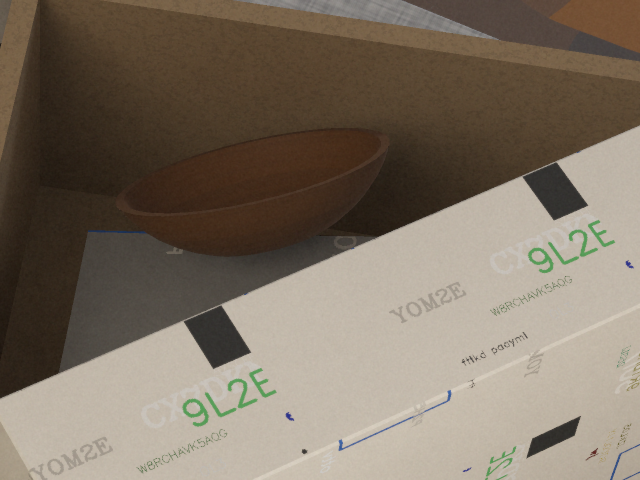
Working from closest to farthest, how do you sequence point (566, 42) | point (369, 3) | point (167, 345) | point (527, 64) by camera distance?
point (167, 345) < point (527, 64) < point (369, 3) < point (566, 42)

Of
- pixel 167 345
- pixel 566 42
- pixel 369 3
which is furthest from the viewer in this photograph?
pixel 566 42

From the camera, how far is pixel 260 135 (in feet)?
3.272

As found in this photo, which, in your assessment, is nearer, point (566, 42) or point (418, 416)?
point (418, 416)

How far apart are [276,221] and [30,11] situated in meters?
0.122

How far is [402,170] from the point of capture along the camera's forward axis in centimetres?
100.4

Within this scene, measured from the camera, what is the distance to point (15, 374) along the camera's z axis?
99.2 cm

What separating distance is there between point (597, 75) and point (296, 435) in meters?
0.252

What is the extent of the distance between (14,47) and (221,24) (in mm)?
73

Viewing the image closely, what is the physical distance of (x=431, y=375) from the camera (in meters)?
0.759

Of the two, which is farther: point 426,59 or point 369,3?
point 369,3

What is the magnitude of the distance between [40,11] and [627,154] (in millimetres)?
245

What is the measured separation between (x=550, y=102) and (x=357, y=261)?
20.3 cm

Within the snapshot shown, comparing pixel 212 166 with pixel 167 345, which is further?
pixel 212 166

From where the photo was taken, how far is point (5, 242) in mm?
953

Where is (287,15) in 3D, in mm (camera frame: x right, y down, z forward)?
(-11, -79, 948)

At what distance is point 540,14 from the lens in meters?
2.058

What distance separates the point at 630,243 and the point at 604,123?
18.1 cm

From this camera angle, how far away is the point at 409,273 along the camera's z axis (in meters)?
0.778

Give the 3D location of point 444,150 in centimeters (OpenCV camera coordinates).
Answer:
(4.6, -3.3, 99.1)

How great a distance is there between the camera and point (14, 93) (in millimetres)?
918

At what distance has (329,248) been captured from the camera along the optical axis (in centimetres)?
94.0

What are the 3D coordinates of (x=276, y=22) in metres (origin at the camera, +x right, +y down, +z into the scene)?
(-0.015, -0.076, 0.946)
